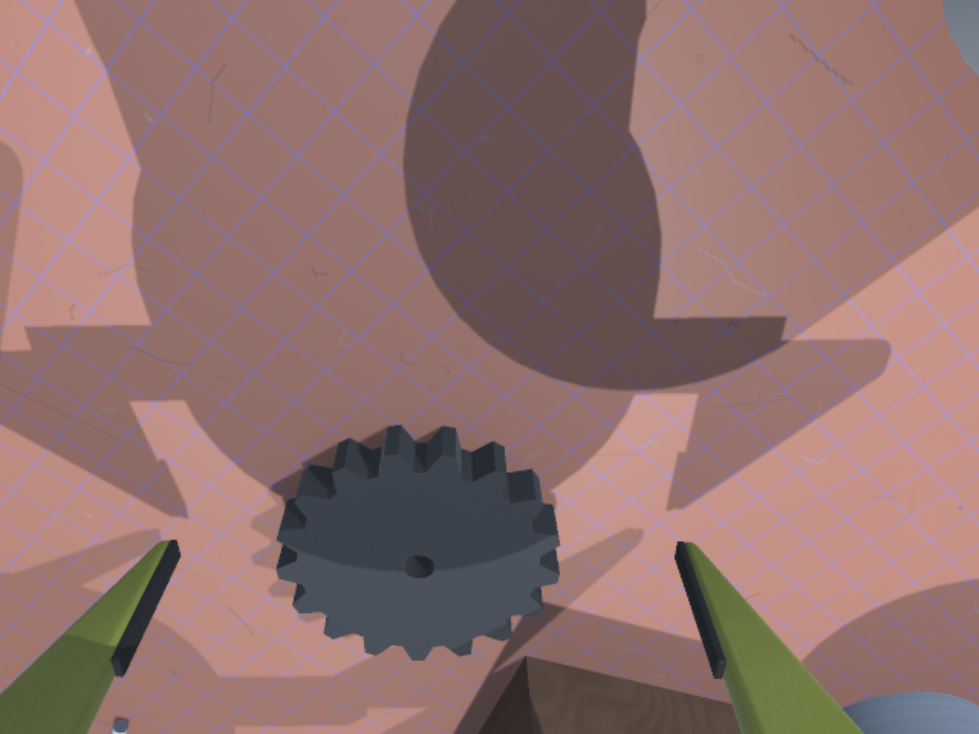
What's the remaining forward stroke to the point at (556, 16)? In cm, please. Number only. 0.6
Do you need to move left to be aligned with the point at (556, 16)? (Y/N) N.
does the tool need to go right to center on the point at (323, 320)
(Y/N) N.
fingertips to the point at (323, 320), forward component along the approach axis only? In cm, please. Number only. 0.7
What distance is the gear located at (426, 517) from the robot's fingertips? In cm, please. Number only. 0.8
